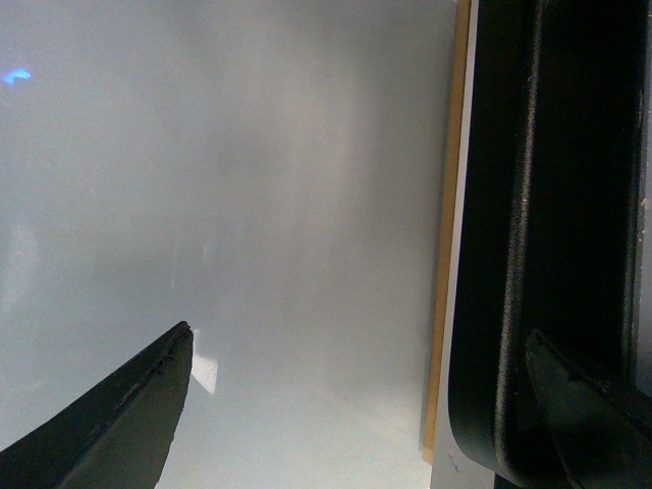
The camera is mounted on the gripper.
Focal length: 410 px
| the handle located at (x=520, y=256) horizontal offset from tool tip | Right by 33 millimetres |
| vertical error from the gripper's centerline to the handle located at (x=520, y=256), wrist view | Up by 26 millimetres |
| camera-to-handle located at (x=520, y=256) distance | 86 millimetres |
